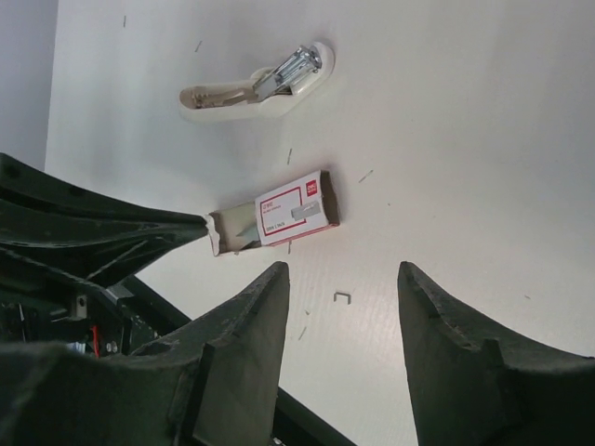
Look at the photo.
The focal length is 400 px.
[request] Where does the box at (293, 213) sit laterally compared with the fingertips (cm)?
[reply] left by 4 centimeters
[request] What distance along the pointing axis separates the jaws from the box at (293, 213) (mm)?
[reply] 101 millimeters
